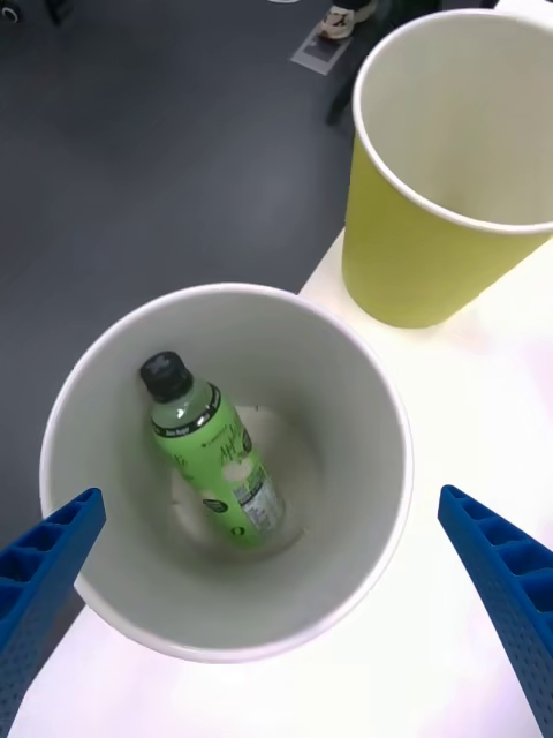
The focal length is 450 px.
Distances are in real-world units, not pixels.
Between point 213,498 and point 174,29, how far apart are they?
2.009 meters

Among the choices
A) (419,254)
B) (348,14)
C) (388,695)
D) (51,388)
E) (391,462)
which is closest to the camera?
(391,462)

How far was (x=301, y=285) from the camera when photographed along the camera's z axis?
1403 mm

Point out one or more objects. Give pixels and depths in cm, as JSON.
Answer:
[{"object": "gray bin", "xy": [369, 554], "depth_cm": 25.2}, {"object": "green bin", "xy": [403, 266], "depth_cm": 38.9}, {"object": "plastic bottle", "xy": [212, 467], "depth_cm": 33.0}]

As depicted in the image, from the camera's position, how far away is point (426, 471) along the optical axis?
0.479 metres

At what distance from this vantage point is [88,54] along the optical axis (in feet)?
5.524

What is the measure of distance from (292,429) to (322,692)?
24.6 centimetres

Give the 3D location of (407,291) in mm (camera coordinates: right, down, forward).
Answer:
(126, -76, 428)

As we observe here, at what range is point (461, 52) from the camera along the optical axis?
1.259 feet

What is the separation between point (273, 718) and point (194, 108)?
1760mm

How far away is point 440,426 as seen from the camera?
494 mm

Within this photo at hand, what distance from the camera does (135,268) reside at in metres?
1.410

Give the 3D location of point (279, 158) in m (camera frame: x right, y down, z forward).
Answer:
(0.017, -0.730, 1.547)

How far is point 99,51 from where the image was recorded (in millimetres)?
1691

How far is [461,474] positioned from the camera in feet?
1.570

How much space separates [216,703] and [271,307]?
36.9 cm

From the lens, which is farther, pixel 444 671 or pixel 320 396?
pixel 444 671

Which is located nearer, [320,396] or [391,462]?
[391,462]
